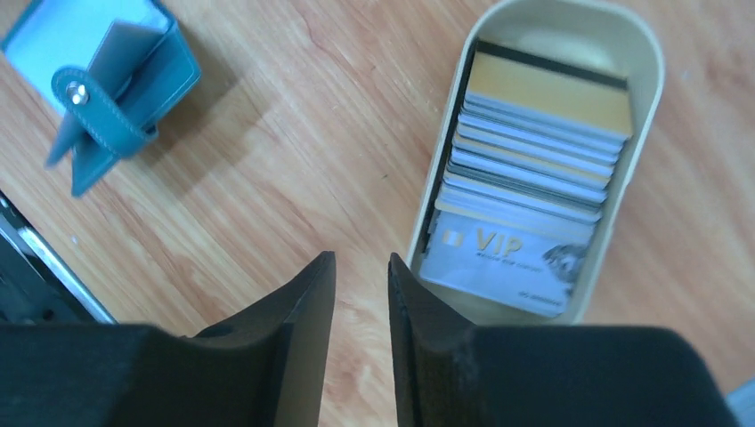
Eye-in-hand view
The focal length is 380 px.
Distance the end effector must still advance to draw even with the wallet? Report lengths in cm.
7.8 centimetres
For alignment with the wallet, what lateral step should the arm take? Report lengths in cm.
Left 12.5 centimetres
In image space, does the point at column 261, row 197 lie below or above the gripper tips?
Above
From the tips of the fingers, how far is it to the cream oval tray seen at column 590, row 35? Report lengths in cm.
18.4 centimetres
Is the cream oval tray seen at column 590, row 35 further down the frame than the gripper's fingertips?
No
